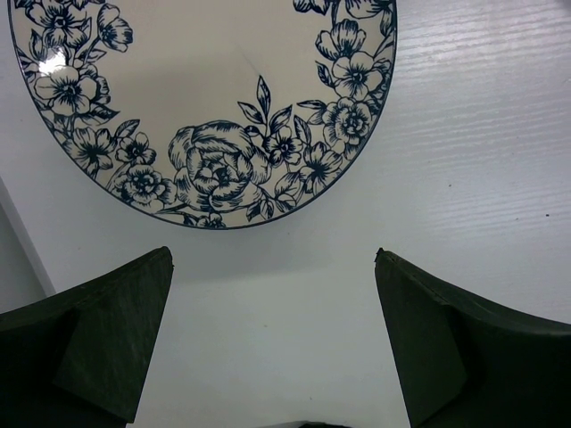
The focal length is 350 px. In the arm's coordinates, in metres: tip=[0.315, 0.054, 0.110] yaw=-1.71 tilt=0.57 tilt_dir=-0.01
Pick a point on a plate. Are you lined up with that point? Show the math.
Plate: at (215, 113)
Spot straight below the gripper: (288, 204)
Offset right in the picture ≈ -0.047 m
Offset up in the picture ≈ 0.057 m
Picture right, in the arm's axes = (cos(yaw), sin(yaw)) = (cos(-1.71), sin(-1.71)) = (-0.139, -0.990)
Picture up, in the arm's axes = (-sin(yaw), cos(yaw)) = (0.990, -0.139)
Move = offset right × picture right + offset up × picture up = -0.047 × (-0.139, -0.990) + 0.057 × (0.990, -0.139) = (0.063, 0.039) m
Target = tip + move = (0.315, 0.054) + (0.063, 0.039) = (0.378, 0.093) m
Length of the move = √(0.063² + 0.039²) = 0.074 m
Lined up (within 0.02 m)? 0.074 ≥ 0.02, so no
